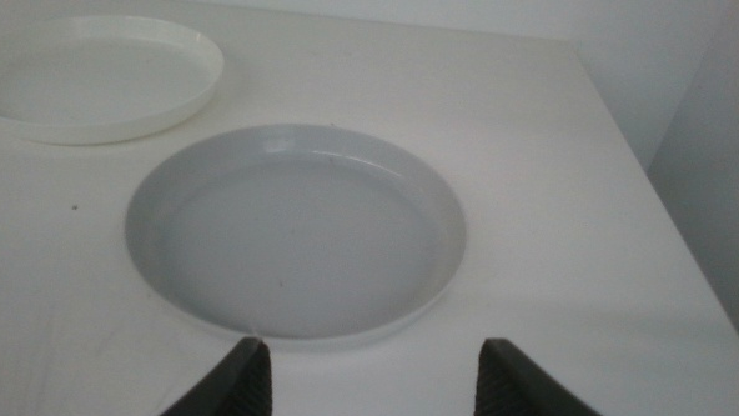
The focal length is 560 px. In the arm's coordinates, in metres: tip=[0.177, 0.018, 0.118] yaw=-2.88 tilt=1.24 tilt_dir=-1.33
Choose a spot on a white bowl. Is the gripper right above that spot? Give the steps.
White bowl: at (88, 76)
Spot straight below the gripper: below the image
Gap right in the image ≈ -0.204 m
Gap up in the image ≈ 0.343 m
Image right, in the arm's axes = (cos(yaw), sin(yaw)) = (cos(-2.88), sin(-2.88)) = (-0.966, -0.259)
Image up, in the arm's axes = (-sin(yaw), cos(yaw)) = (0.259, -0.966)
Move = gap right * image right + gap up * image up = -0.204 * (-0.966, -0.259) + 0.343 * (0.259, -0.966) = (0.286, -0.279) m
New position = tip + move = (0.177, 0.018) + (0.286, -0.279) = (0.463, -0.261) m
Distance to move = sqrt(0.286^2 + (-0.279)^2) = 0.400 m
Lined up (within 0.02 m)? 0.400 >= 0.02, so no
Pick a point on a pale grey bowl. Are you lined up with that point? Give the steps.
Pale grey bowl: at (295, 231)
Spot straight below the gripper: below the image
Gap right in the image ≈ -0.031 m
Gap up in the image ≈ 0.181 m
Image right, in the arm's axes = (cos(yaw), sin(yaw)) = (cos(-2.88), sin(-2.88)) = (-0.966, -0.259)
Image up, in the arm's axes = (-sin(yaw), cos(yaw)) = (0.259, -0.966)
Move = gap right * image right + gap up * image up = -0.031 * (-0.966, -0.259) + 0.181 * (0.259, -0.966) = (0.077, -0.167) m
New position = tip + move = (0.177, 0.018) + (0.077, -0.167) = (0.254, -0.149) m
Distance to move = sqrt(0.077^2 + (-0.167)^2) = 0.184 m
Lined up (within 0.02 m)? 0.184 >= 0.02, so no
